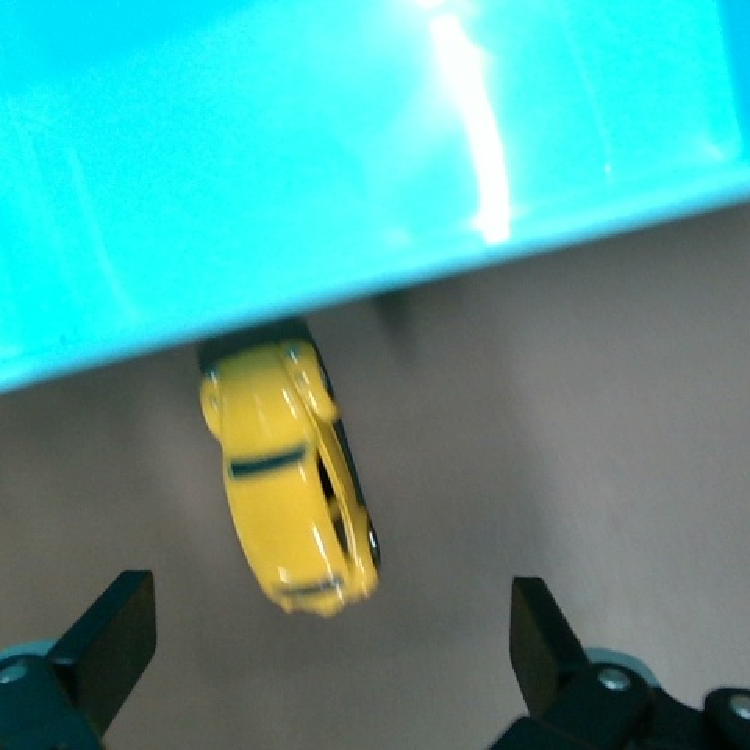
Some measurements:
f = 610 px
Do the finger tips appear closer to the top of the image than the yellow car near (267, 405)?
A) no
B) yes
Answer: A
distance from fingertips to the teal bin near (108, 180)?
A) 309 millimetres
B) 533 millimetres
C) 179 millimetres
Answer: C
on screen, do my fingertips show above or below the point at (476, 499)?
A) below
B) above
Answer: A
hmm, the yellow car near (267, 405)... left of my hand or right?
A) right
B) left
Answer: B
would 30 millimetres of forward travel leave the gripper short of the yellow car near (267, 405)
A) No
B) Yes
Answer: B
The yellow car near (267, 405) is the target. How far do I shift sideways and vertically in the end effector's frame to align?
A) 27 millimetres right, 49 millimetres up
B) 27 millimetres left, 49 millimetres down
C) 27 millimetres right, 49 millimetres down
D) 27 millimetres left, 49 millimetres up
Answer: D
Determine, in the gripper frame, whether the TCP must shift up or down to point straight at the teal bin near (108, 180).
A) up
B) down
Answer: A
